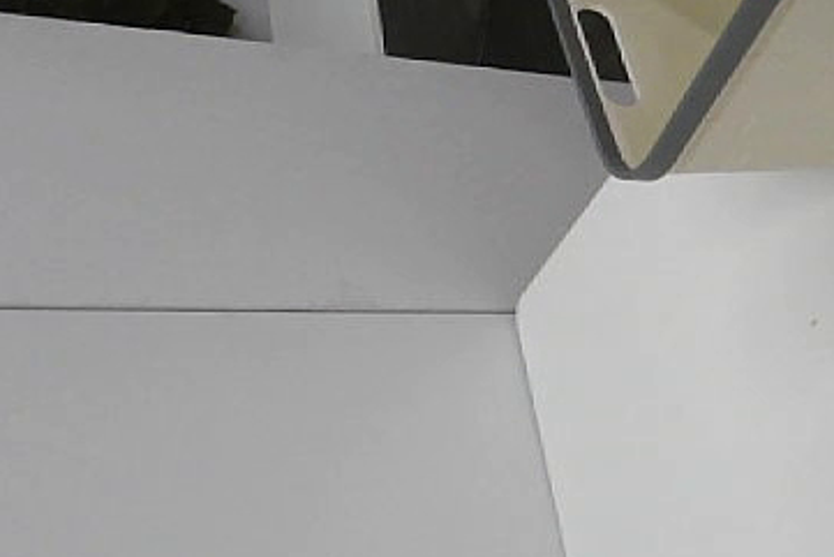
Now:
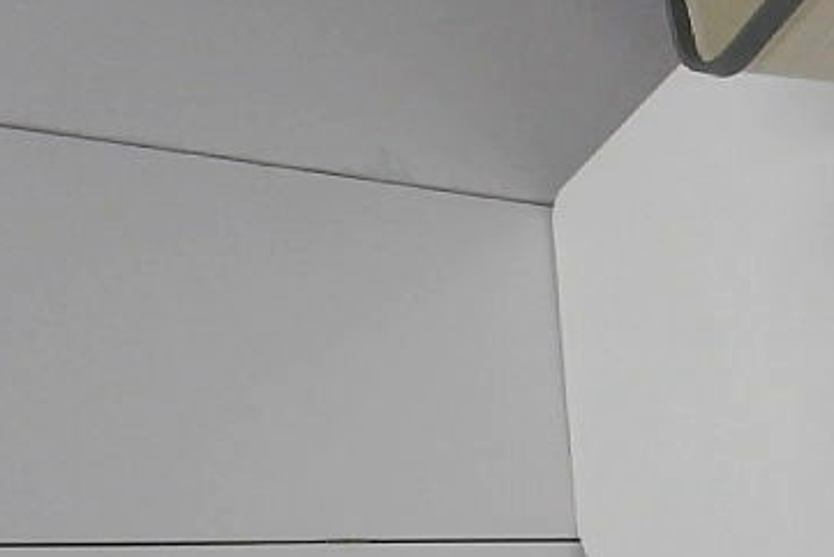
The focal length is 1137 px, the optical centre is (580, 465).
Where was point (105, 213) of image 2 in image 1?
[82, 378]
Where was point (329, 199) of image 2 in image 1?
[299, 336]
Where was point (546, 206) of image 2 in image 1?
[509, 314]
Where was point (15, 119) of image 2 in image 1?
out of view
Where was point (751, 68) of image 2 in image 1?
[675, 169]
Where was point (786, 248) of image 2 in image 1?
[742, 327]
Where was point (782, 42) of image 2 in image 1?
[700, 142]
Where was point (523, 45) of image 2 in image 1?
[470, 165]
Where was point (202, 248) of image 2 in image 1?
[180, 399]
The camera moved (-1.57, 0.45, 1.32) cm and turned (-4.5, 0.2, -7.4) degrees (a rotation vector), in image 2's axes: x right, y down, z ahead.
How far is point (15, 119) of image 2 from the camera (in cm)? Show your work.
Same point in image 1: out of view, so can't triangulate
Estimated depth ~ 103.5 cm
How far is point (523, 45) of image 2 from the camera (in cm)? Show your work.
Same point in image 1: (470, 165)
Lens distortion: small
Corrected for the turn = (470, 165) rotated by (4.5, -0.2, 7.4) degrees = (510, 55)
Parallax in x = 510 - 523 = -13 px
Pixels from centre = 510 - 580 = -70 px
Depth = (focal length * move right - pixels from centre * move ahead) / parallax = (1137 * (-1.57) - (-70) * 1.32) / (-13) = (-1785.09 - (-92.4)) / (-13) = -1692.69 / (-13) = 130.2 cm
